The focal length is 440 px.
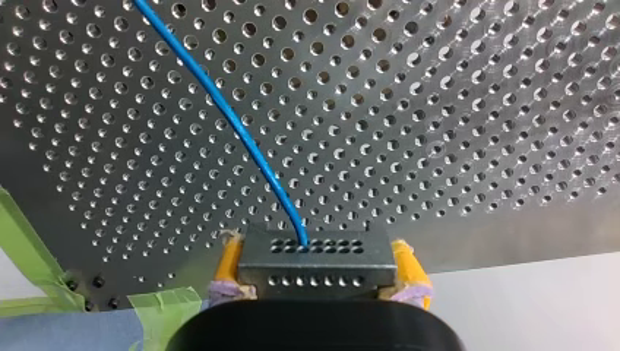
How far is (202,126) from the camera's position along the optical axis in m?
0.314

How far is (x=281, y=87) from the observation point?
0.962ft

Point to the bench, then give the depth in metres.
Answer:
[454,110], 0.296 metres

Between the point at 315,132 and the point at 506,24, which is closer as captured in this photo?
the point at 506,24

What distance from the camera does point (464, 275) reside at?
0.439m

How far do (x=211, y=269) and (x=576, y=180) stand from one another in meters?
0.302

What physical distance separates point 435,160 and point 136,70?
8.44 inches

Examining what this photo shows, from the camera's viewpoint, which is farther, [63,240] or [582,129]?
[63,240]

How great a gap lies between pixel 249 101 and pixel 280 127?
0.028 metres

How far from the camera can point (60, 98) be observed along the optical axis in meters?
0.308

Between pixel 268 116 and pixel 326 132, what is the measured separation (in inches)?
1.67

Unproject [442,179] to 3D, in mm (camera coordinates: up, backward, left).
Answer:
(6, -326, -97)

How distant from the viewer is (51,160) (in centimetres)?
33.8

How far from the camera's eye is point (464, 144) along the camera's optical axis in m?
0.313

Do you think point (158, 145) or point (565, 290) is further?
point (565, 290)

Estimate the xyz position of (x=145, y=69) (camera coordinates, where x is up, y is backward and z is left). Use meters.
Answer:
(0.078, -0.293, 0.110)

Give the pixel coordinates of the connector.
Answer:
[315,275]

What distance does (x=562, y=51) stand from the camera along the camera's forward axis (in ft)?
0.885

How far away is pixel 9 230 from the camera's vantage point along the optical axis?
0.381 m
